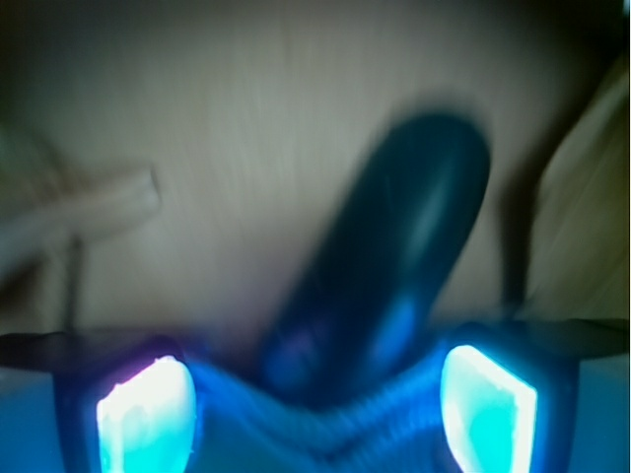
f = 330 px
**Question:** How far from the camera would you say pixel (101, 260) is?
(1) 31.6 cm
(2) 7.4 cm
(3) 3.6 cm
(4) 15.3 cm
**Answer:** (2)

**Question:** Please tell me the depth of pixel (452, 60) as seen from the camera.
(1) 7.6 cm
(2) 13.7 cm
(3) 45.3 cm
(4) 24.9 cm
**Answer:** (1)

**Question:** Distance between pixel (101, 260) and pixel (148, 148) please
(1) 2.9 cm
(2) 1.2 cm
(3) 1.8 cm
**Answer:** (1)

**Question:** Under 4.6 cm from the camera, pixel (102, 109)?
(1) No
(2) Yes
**Answer:** (1)

